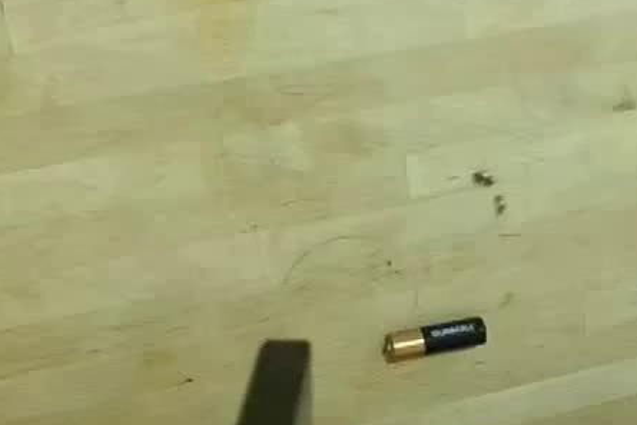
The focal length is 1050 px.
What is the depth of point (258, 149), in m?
0.47
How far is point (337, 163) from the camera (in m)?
0.48
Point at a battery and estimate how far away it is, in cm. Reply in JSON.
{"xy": [435, 338], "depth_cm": 52.5}
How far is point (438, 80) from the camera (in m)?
0.48
